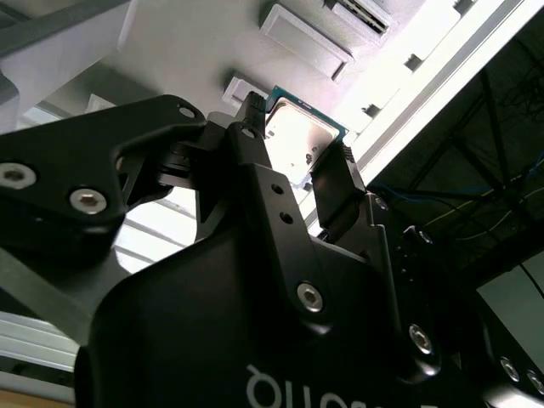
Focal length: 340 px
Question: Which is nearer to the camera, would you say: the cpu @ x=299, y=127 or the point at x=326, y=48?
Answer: the cpu @ x=299, y=127

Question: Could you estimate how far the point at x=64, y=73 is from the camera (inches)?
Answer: 5.7 inches

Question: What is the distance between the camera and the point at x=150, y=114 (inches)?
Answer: 3.9 inches

